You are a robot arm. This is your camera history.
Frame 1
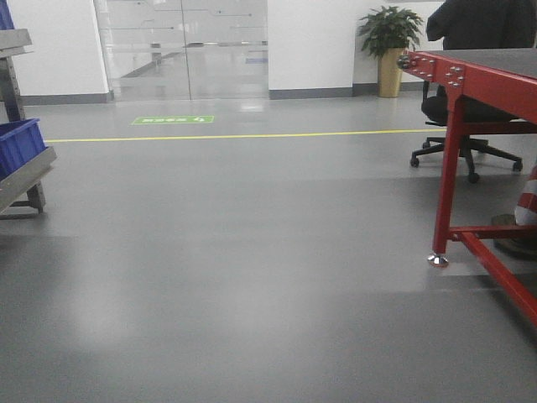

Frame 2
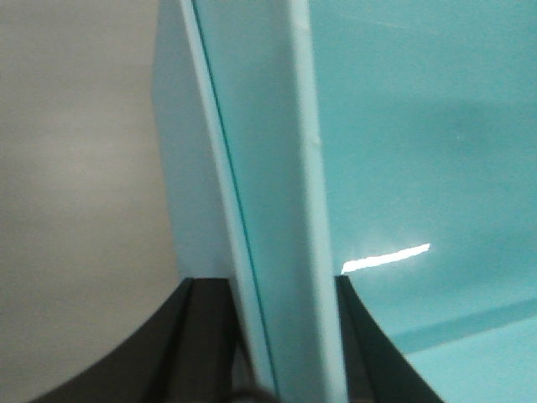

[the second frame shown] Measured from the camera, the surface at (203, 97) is 11.2 cm away.
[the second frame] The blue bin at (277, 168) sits 8.4 cm from the camera.
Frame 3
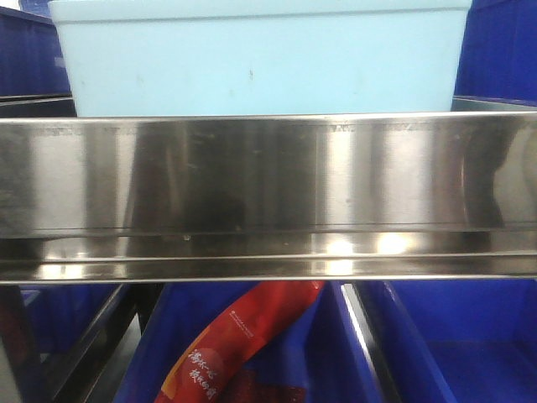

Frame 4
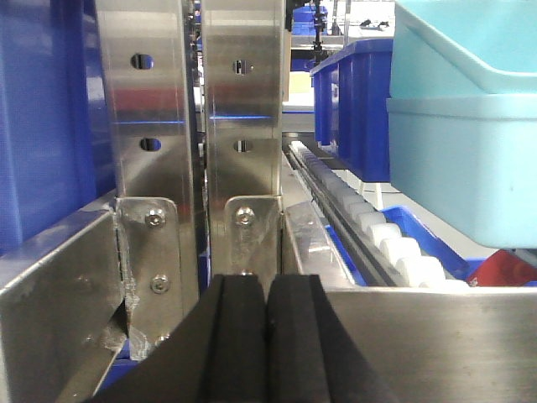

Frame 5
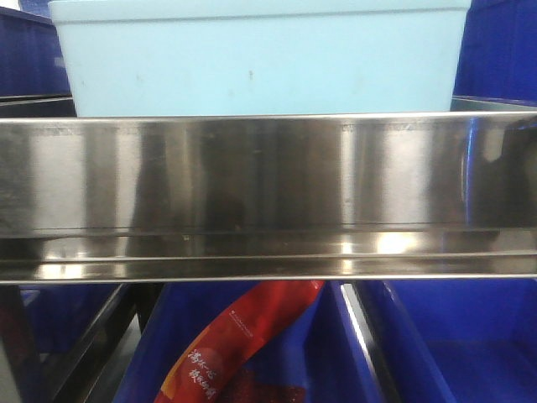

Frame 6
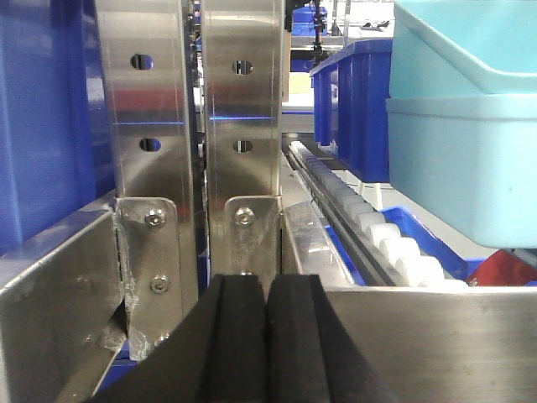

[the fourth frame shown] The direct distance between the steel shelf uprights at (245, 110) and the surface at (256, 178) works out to 4.5 cm.
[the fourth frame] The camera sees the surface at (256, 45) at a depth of 23.8 cm.
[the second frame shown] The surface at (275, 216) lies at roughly 8.7 cm from the camera.
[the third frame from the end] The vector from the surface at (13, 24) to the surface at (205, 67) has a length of 10.6 cm.
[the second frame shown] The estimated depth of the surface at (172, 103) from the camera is 16.8 cm.
